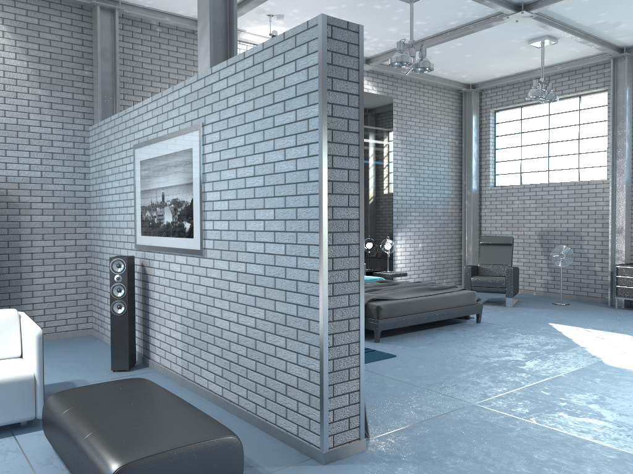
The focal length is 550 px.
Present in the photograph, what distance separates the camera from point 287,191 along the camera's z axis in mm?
3300

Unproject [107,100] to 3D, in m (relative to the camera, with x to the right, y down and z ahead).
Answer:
(-2.47, -1.62, 6.47)

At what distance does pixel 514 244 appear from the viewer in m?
10.2

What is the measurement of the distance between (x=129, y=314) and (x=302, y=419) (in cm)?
244

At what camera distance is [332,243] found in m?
3.08

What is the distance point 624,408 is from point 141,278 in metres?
4.20

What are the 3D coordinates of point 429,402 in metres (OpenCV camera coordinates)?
(0.85, 1.24, 4.12)

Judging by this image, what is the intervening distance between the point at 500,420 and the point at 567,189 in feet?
22.3

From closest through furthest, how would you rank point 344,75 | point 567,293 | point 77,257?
1. point 344,75
2. point 77,257
3. point 567,293

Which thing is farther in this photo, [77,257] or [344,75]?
[77,257]

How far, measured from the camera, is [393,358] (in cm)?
541

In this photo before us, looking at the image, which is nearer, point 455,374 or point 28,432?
point 28,432

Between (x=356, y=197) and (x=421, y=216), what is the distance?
23.7 feet

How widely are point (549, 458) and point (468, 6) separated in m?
5.51

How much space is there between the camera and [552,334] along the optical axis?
21.4 feet

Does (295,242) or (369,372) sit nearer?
(295,242)

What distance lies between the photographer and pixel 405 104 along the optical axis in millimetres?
9878

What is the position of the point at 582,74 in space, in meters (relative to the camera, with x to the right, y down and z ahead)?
(4.45, -2.72, 9.17)

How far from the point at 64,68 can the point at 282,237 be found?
4.52 metres

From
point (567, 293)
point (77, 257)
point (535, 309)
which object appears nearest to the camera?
point (77, 257)

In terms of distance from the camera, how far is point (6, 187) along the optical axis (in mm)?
6040

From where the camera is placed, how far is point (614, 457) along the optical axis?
10.3 feet

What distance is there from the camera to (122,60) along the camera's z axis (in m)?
6.78
